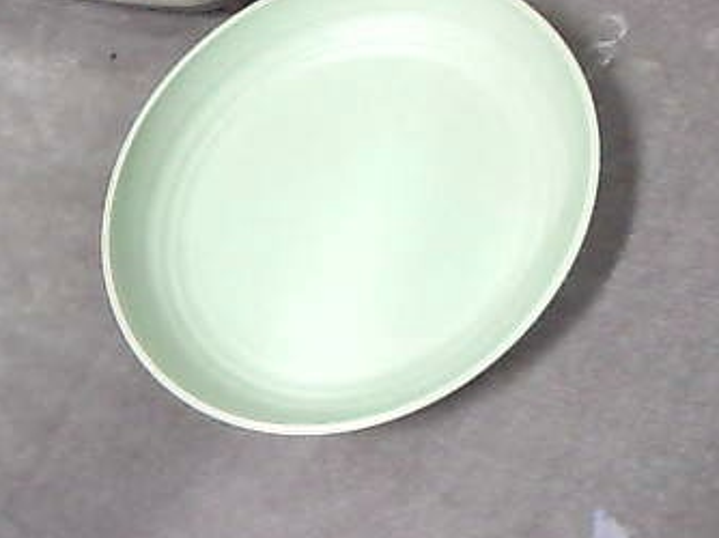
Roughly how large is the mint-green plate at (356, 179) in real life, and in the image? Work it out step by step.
Actual size ~ 19.7 cm
Edges: (164, 385), (537, 12)
Size in pixels = sqrt((537 - 164)**2 + (385 - 12)**2) = 528 px
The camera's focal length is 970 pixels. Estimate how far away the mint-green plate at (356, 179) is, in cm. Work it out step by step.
Depth = focal length * actual size / size in pixels = 970 * 19.7 / 528 = 36.2 cm
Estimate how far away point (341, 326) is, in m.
0.372
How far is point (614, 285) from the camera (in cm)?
34.3
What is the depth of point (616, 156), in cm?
35.7
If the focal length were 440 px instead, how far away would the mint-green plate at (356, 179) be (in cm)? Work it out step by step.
Depth = focal length * actual size / size in pixels = 440 * 19.7 / 528 = 16.4 cm
